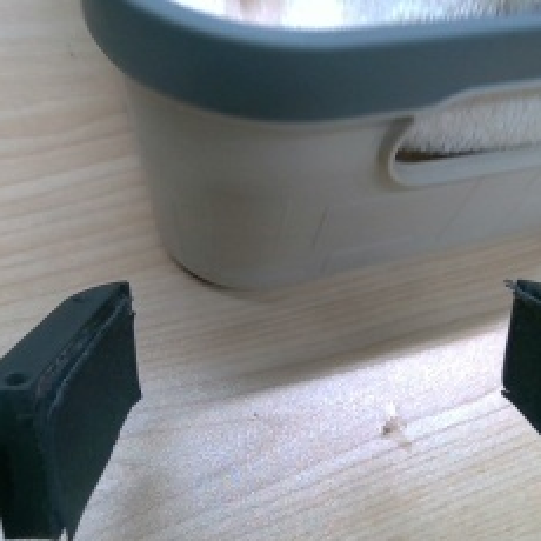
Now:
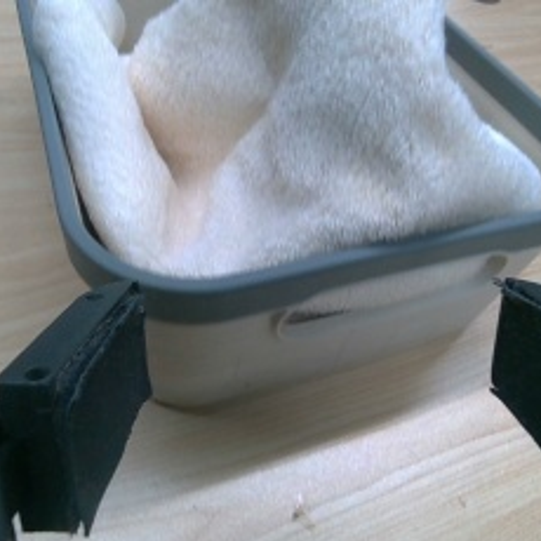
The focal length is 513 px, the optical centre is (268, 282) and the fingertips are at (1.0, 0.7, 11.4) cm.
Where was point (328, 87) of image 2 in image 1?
out of view
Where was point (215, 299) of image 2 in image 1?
[313, 71]
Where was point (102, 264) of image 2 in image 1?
[141, 7]
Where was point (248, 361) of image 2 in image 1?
[335, 219]
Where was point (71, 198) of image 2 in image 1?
out of view
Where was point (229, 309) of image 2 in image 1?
[331, 97]
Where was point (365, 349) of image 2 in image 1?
[476, 227]
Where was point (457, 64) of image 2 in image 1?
out of view
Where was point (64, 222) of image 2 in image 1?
out of view
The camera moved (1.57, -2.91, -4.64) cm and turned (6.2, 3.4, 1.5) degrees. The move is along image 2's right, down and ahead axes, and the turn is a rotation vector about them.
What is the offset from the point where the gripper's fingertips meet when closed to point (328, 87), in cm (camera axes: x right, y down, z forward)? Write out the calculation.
Match in image 1: out of view, so can't triangulate
Depth ≈ 13.8 cm
Right of the camera = (x − centre x) × depth / focal length = (328 − 268) × 13.8 / 513 = 1.6 cm
Down from the camera = (y − centre y) × depth / focal length = (87 − 282) × 13.8 / 513 = -5.2 cm
From the fingertips = (right, down, depth) − fingertips = (1.6, -5.2, 13.8) − (1.0, 0.7, 11.4) = (0.6, -5.9, 2.4) cm
Between the fingers? no
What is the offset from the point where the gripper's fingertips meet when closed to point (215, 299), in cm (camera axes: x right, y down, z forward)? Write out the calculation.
Match in image 1: (313, 71)
Lens distortion: small
Corrected for the turn = (313, 71) rotated by (-6.2, -3.4, -1.5) degrees = (277, 133)
Shift in y = 133 − 299 = -166 px
Pixels from centre = 133 − 282 = -149 px
Depth = (focal length × move down − pixels from centre × move ahead) / shift = (513 × (-2.91) − (-149) × (-4.64)) / (-166) = (-1492.83 − 691.36) / (-166) = -2184.19 / (-166) = 13.2 cm
Right of the camera = (x − centre x) × depth / focal length = (215 − 268) × 13.2 / 513 = -1.4 cm
Down from the camera = (y − centre y) × depth / focal length = (299 − 282) × 13.2 / 513 = 0.4 cm
From the fingertips = (right, down, depth) − fingertips = (-1.4, 0.4, 13.2) − (1.0, 0.7, 11.4) = (-2.4, -0.3, 1.8) cm
Between the fingers? no
